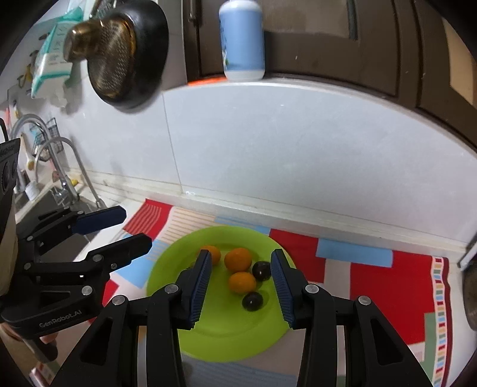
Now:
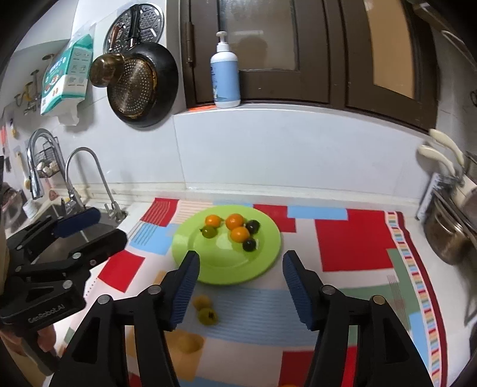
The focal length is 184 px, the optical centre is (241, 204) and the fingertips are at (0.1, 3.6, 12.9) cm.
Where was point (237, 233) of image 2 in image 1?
[239, 282]
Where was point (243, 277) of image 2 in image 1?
[239, 355]
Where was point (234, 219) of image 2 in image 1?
[238, 257]
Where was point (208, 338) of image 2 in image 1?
out of view
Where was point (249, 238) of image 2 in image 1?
[254, 291]
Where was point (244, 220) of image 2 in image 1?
[252, 259]
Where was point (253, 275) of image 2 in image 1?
[253, 353]
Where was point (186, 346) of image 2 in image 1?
out of view
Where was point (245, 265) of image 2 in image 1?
[243, 332]
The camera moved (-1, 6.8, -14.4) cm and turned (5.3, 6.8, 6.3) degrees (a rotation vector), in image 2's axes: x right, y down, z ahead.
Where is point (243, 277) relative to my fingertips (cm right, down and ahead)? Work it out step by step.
Match in image 1: (239, 355)
Lens distortion: too large to triangulate
Estimated depth ≈ 28.5 cm
Right of the camera ≈ 0.4 cm
Down from the camera ≈ 12.0 cm
Offset = (right, down, depth) − fingertips = (0.4, 12.0, 28.5) − (0.1, 3.6, 12.9) = (0.3, 8.4, 15.6) cm
Between the fingers? no
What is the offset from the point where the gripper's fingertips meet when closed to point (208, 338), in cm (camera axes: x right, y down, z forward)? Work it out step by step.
Match in image 1: out of view, so can't triangulate
Estimated depth ≈ 21.3 cm
Right of the camera ≈ -4.7 cm
Down from the camera ≈ 19.6 cm
Offset = (right, down, depth) − fingertips = (-4.7, 19.6, 21.3) − (0.1, 3.6, 12.9) = (-4.8, 16.0, 8.4) cm
Between the fingers? no
